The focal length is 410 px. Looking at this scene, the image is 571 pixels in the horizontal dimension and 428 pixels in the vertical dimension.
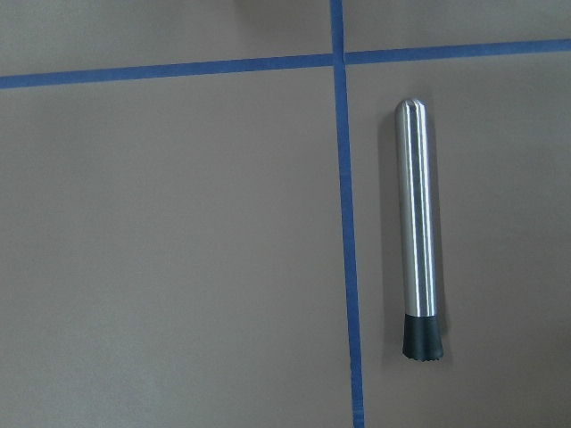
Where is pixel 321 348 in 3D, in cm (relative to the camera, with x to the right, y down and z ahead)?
(3.1, 11.3, 35.5)

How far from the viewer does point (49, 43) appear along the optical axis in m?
0.336

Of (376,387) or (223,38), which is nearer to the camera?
(223,38)

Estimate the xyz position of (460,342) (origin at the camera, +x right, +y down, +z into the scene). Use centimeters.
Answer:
(15.0, 10.8, 35.5)

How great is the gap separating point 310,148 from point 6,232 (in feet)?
0.867

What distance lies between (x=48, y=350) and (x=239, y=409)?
0.563 ft

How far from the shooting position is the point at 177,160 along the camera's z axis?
0.343 m

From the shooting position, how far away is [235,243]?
348 mm

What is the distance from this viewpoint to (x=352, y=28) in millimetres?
335

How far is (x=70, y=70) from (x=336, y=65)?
217 mm

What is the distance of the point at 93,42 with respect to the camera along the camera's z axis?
336mm

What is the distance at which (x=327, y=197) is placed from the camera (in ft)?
1.134

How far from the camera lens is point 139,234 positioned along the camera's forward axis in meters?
0.348

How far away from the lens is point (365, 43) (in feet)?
1.103

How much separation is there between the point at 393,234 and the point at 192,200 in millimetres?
171

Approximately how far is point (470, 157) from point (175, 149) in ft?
0.802

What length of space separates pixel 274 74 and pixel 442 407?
318 millimetres

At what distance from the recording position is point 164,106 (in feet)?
1.115

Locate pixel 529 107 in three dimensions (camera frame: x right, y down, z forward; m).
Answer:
(0.200, -0.090, 0.341)
